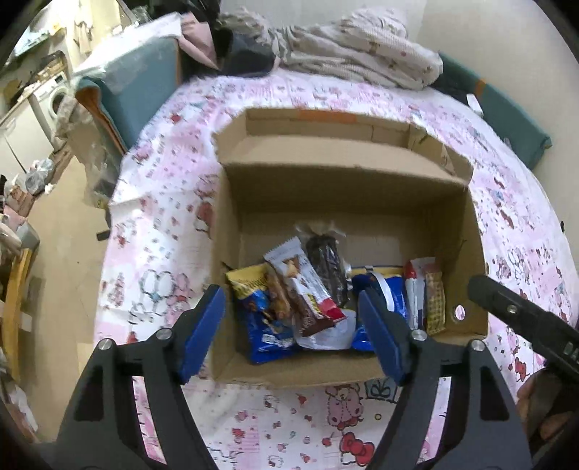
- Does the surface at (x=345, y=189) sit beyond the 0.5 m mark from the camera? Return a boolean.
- False
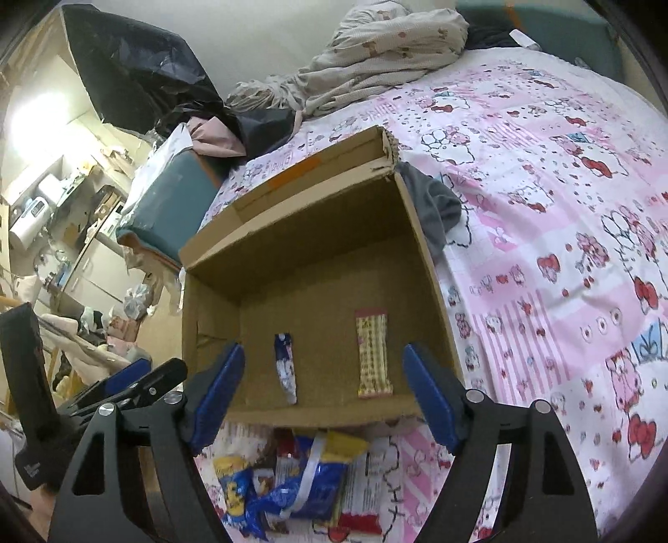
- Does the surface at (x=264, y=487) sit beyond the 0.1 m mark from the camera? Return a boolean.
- True
